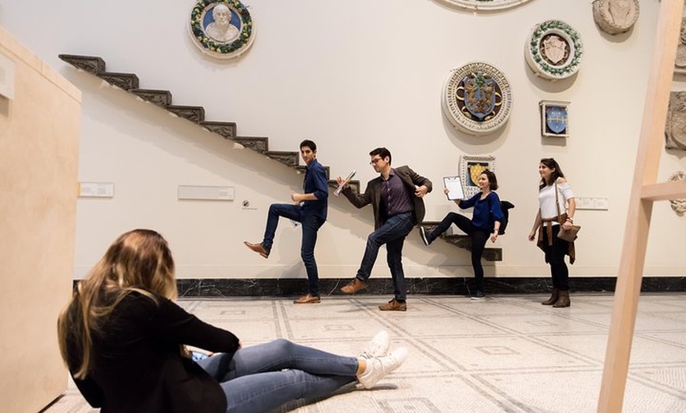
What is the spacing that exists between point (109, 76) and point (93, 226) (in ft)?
5.81

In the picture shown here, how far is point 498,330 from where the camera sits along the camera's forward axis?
12.7 feet

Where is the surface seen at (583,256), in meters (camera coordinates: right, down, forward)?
(3.42, 0.71, 6.81)

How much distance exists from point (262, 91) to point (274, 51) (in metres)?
0.56

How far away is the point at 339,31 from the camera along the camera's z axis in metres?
6.34

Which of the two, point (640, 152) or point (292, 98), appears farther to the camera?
point (292, 98)

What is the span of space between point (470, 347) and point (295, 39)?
15.0 ft

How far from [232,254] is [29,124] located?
4.21 meters

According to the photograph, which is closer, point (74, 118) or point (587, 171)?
point (74, 118)

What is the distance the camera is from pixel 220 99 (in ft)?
19.7

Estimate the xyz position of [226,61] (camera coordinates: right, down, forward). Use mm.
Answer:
(-1470, -1829, 6055)

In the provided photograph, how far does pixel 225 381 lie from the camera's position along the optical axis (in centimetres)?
189

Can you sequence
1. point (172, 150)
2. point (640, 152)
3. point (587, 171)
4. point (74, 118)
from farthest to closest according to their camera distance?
point (587, 171), point (172, 150), point (74, 118), point (640, 152)

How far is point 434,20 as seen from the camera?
261 inches

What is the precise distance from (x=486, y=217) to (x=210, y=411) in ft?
16.2

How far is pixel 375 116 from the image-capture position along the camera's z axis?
6.37 meters

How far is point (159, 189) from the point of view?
19.1 feet

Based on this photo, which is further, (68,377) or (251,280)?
(251,280)

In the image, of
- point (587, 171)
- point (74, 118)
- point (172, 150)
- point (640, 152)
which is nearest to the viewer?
point (640, 152)

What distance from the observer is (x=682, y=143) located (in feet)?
23.3

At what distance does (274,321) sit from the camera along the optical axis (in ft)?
13.7

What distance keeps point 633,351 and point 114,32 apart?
6.20 meters

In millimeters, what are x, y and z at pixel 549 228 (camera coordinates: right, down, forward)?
(2276, 238, 5266)
